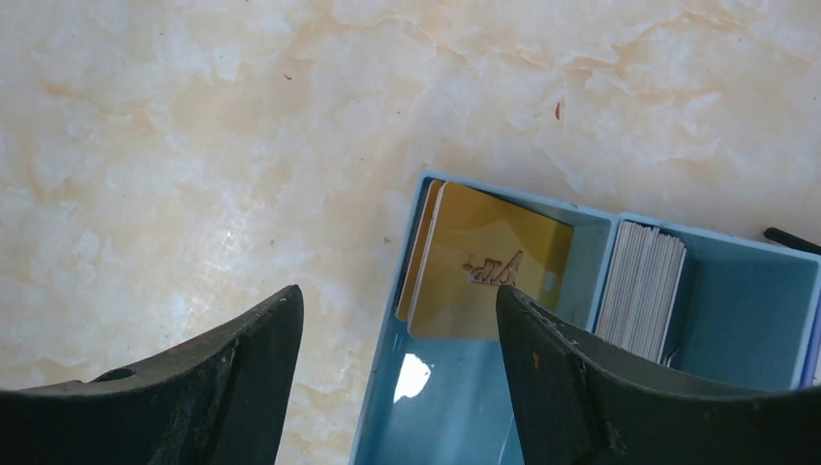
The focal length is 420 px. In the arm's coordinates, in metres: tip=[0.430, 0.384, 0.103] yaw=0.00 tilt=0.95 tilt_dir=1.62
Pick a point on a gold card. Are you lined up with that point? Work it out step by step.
Gold card: at (494, 246)
Spot straight below the gripper: (399, 293)
Offset right in the image ≈ 0.035 m
Offset up in the image ≈ 0.017 m
Image right, in the arm's axes = (cos(yaw), sin(yaw)) = (cos(0.00), sin(0.00)) = (1.000, 0.000)
Image up, in the arm's axes = (-sin(yaw), cos(yaw)) = (0.000, 1.000)
Move = offset right × image right + offset up × image up = 0.035 × (1.000, 0.000) + 0.017 × (0.000, 1.000) = (0.035, 0.017) m
Target = tip + move = (0.430, 0.384) + (0.035, 0.017) = (0.465, 0.401) m
Distance to move = √(0.035² + 0.017²) = 0.039 m
Lined up (within 0.02 m)? 0.039 ≥ 0.02, so no
